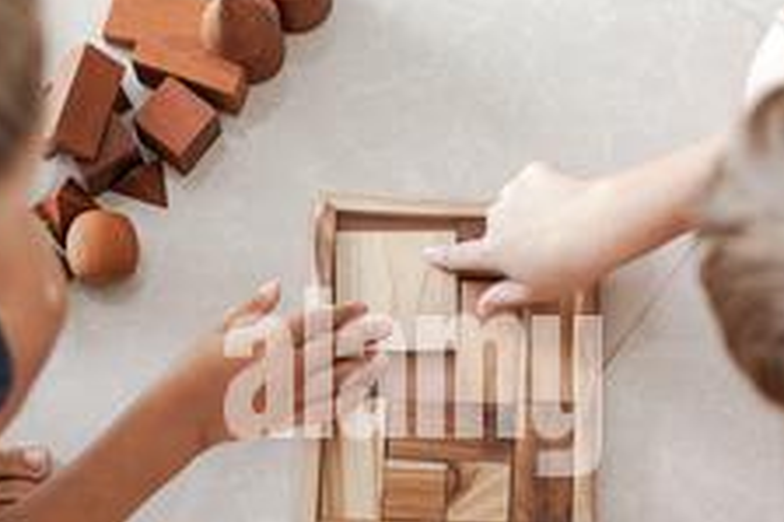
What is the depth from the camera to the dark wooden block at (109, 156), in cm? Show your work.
Opposite edges: (136, 130), (81, 184)
Real size across the line of sight ≈ 5.1 cm
Apparent size = √((136 - 81)² + (184 - 130)²) = 77 px
Focal length ≈ 1800 px
Distance from the camera = focal length × real size / apparent size = 1800 × 5.1 / 77 = 119.2 cm
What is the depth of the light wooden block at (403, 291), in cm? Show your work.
Opposite edges: (334, 291), (457, 291)
Real size across the line of sight ≈ 8.1 cm
Apparent size = 457 - 334 = 123 px
Distance from the camera = focal length × real size / apparent size = 1800 × 8.1 / 123 = 118.5 cm
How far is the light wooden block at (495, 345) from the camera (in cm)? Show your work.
Opposite edges: (484, 282), (484, 405)
Real size across the line of sight ≈ 8.0 cm
Apparent size = 405 - 282 = 123 px
Distance from the camera = focal length × real size / apparent size = 1800 × 8.0 / 123 = 117.1 cm
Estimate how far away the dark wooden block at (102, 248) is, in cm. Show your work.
Opposite edges: (100, 206), (100, 290)
Real size across the line of sight ≈ 5.4 cm
Apparent size = 290 - 206 = 84 px
Distance from the camera = focal length × real size / apparent size = 1800 × 5.4 / 84 = 115.7 cm
